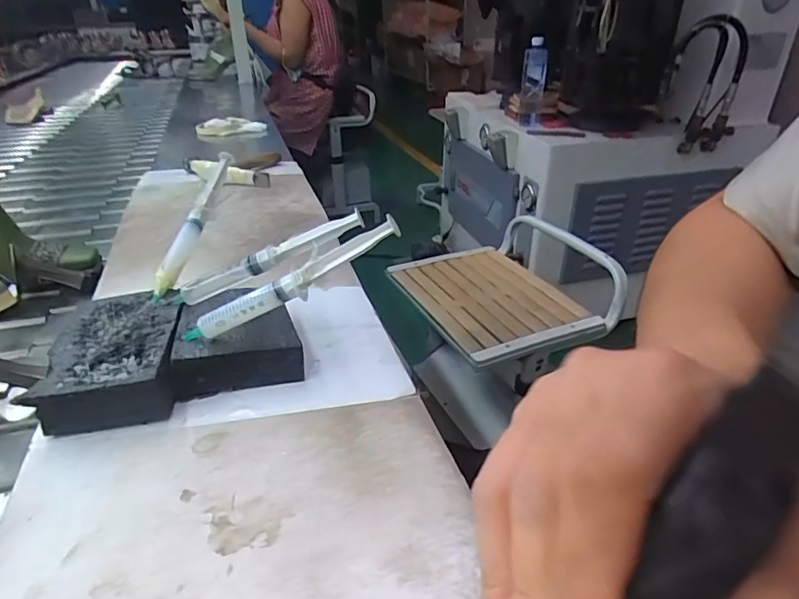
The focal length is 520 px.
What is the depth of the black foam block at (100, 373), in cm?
37.6
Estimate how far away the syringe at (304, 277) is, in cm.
34.7
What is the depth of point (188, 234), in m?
0.456
